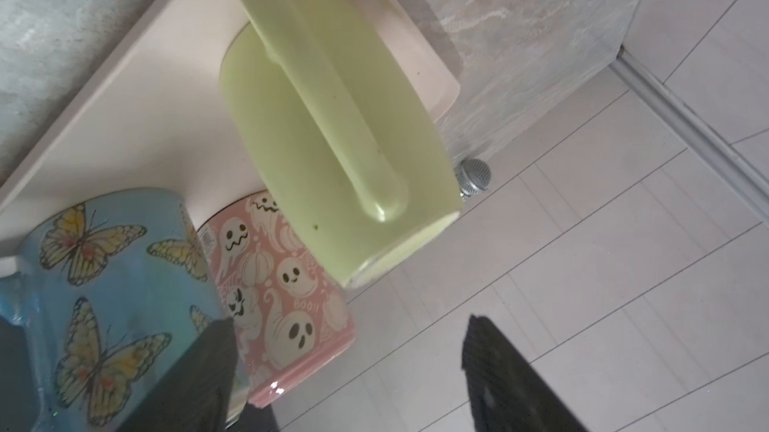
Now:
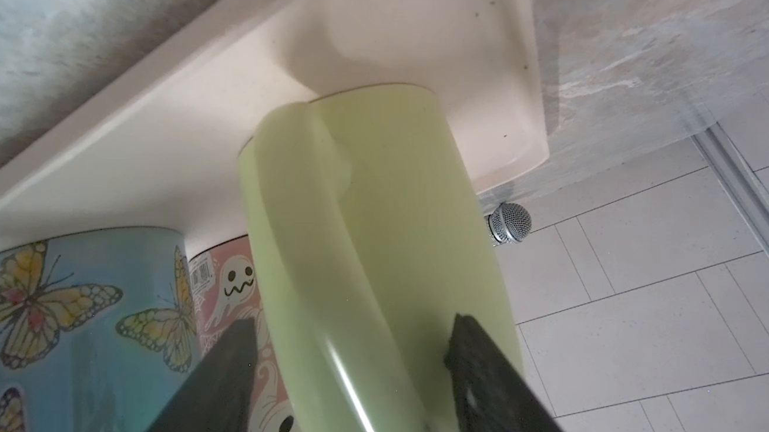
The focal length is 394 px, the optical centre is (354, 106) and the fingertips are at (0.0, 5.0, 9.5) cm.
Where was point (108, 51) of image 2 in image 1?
[121, 20]
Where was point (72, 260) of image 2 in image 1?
[105, 212]
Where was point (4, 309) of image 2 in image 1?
[63, 251]
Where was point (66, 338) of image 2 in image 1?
[112, 260]
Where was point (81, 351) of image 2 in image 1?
[125, 267]
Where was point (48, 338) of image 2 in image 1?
[99, 262]
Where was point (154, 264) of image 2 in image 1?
[165, 213]
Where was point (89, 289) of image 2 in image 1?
[122, 228]
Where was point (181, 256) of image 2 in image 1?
[186, 212]
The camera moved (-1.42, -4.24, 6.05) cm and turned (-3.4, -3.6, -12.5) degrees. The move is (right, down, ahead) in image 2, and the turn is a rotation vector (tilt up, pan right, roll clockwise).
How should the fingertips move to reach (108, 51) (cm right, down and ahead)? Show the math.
Same point in image 1: (121, 20)
Lens distortion: small
With the camera's turn undone = (121, 20) rotated by (3.4, 3.6, 12.5) degrees = (175, -47)
Parallax in y = -47 − 51 = -98 px
Pixels from centre = -47 − 106 = -153 px
Depth = (focal length × move down − pixels from centre × move ahead) / parallax = (394 × (-4.24) − (-153) × 6.05) / (-98) = (-1670.56 − (-925.65)) / (-98) = -744.91 / (-98) = 7.6 cm
Right of the camera = (x − centre x) × depth / focal length = (108 − 354) × 7.6 / 394 = -4.7 cm
Down from the camera = (y − centre y) × depth / focal length = (51 − 106) × 7.6 / 394 = -1.1 cm
From the fingertips = (right, down, depth) − fingertips = (-4.7, -1.1, 7.6) − (0.0, 5.0, 9.5) = (-4.7, -6.1, -1.9) cm
Is that point where the fingertips would close? no
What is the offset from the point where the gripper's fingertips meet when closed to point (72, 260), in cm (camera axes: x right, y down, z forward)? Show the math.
Same point in image 1: (105, 212)
Lens distortion: small
With the camera's turn undone = (105, 212) rotated by (3.4, 3.6, 12.5) degrees = (127, 133)
Parallax in y = 133 − 260 = -127 px
Pixels from centre = 133 − 106 = 27 px
Depth = (focal length × move down − pixels from centre × move ahead) / parallax = (394 × (-4.24) − 27 × 6.05) / (-127) = (-1670.56 − 163.35) / (-127) = -1833.91 / (-127) = 14.4 cm
Right of the camera ≈ -10.3 cm
Down from the camera ≈ 5.2 cm
From the fingertips = (right, down, depth) − fingertips = (-10.3, 5.2, 14.4) − (0.0, 5.0, 9.5) = (-10.3, 0.2, 4.9) cm
Is that point where the fingertips would close? no
